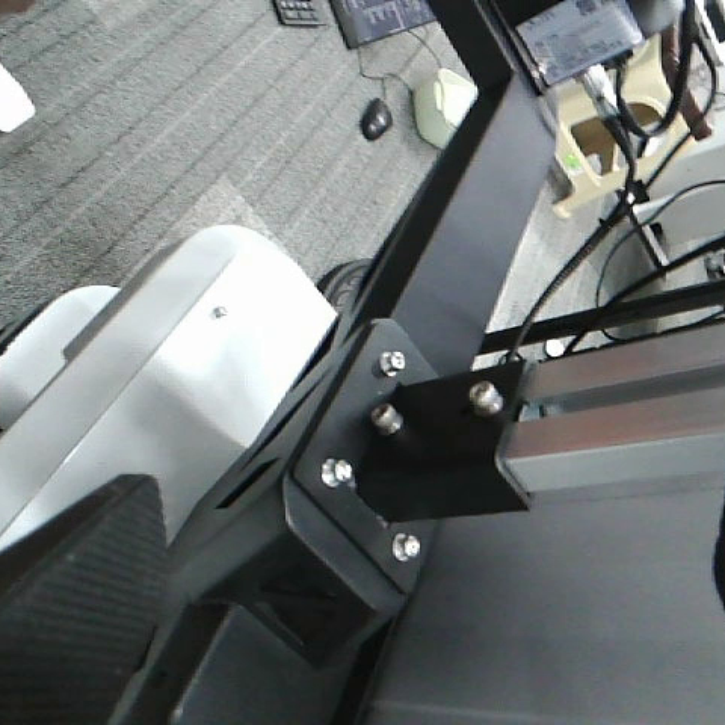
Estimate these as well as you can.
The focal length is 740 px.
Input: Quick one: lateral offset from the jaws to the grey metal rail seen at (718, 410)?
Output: Right by 7 centimeters.
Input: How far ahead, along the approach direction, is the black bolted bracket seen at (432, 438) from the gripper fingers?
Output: Around 11 centimeters.
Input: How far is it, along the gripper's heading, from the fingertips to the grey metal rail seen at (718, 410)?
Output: Around 6 centimeters.
